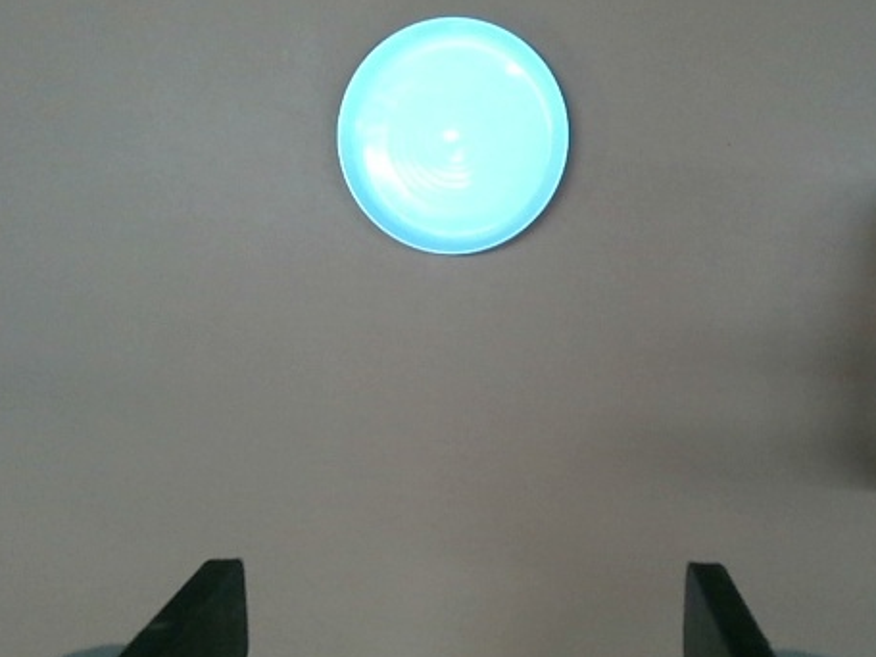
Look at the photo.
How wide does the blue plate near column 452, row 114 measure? Width-wise, the blue plate near column 452, row 114 comes in at 18.4 centimetres.
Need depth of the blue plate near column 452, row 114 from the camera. In camera coordinates, the blue plate near column 452, row 114 has a depth of 60.3 centimetres.
